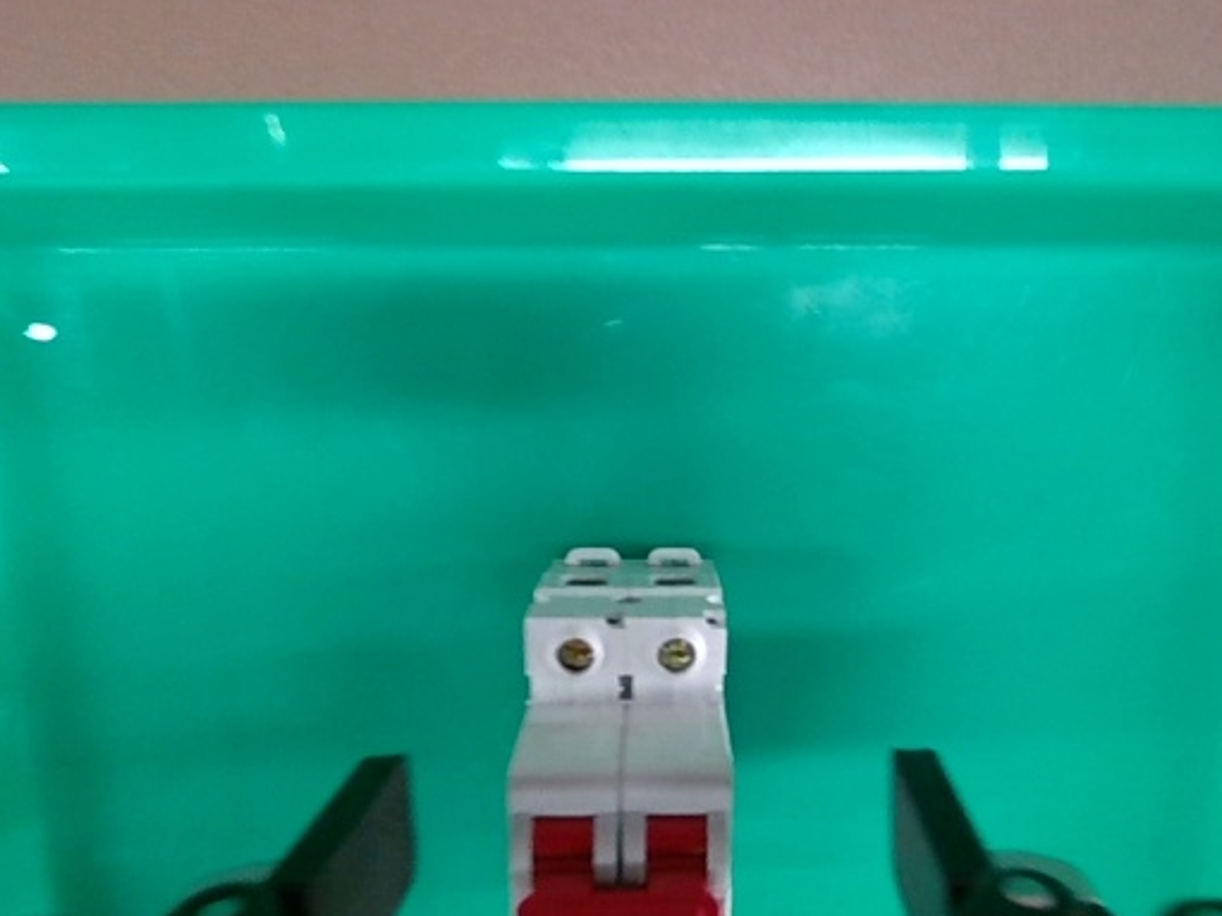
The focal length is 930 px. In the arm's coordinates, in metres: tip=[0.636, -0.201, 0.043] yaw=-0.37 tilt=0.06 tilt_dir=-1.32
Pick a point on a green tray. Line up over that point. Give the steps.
Green tray: pixel (1053, 419)
Where the gripper would land: (650, 778)
Error right in the picture ≈ 0.088 m
Error up in the picture ≈ 0.057 m
Picture right, in the arm's axes = (cos(yaw), sin(yaw)) = (cos(-0.37), sin(-0.37)) = (0.932, -0.362)
Picture up, in the arm's axes = (-sin(yaw), cos(yaw)) = (0.362, 0.932)
Move = error right × picture right + error up × picture up = 0.088 × (0.932, -0.362) + 0.057 × (0.362, 0.932) = (0.103, 0.021) m
New position = tip + move = (0.636, -0.201) + (0.103, 0.021) = (0.739, -0.180) m
Distance to move = √(0.103² + 0.021²) = 0.105 m
Lined up before moving (within 0.02 m)? 0.105 ≥ 0.02, so no
